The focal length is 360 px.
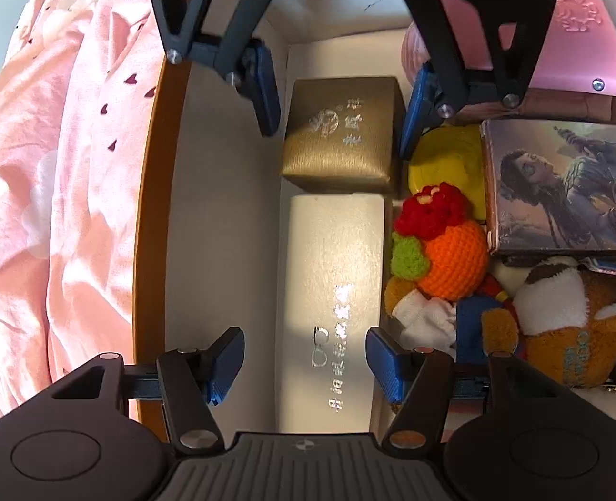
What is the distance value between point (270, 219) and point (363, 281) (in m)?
0.059

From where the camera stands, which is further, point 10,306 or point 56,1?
point 56,1

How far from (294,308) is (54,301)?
24.4cm

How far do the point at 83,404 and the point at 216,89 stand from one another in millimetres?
136

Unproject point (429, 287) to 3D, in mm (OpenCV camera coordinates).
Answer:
(52, 16, 146)

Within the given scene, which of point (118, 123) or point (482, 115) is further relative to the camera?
point (118, 123)

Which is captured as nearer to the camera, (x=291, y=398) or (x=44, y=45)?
(x=291, y=398)

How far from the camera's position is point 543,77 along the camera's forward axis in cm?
12.9

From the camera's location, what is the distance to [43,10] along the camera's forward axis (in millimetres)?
359

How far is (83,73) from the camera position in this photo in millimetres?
270

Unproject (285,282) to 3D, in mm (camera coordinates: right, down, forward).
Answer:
(-11, 16, 178)

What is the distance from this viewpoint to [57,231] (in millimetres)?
293

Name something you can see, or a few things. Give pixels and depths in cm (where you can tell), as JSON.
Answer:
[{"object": "gold textured jewellery box", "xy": [344, 133]}, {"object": "orange-rimmed white cardboard storage box", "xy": [176, 220], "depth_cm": 12.9}, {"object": "long white glasses case", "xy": [332, 304]}]

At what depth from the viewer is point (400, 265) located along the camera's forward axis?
151mm

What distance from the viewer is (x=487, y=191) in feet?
0.445

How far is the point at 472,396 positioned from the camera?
0.083 m

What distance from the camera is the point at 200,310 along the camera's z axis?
0.140 meters

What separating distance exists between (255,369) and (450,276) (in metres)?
0.101
